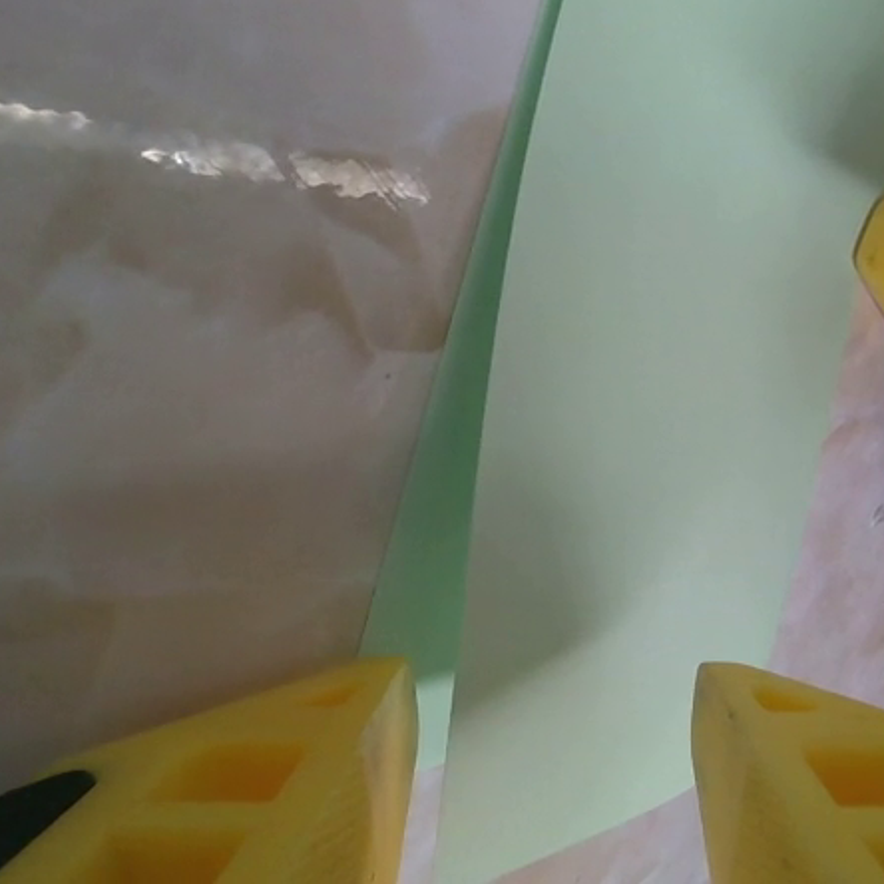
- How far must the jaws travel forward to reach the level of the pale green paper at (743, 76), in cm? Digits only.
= 5.0
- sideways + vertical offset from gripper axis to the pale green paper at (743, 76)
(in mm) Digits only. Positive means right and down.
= +26, -66
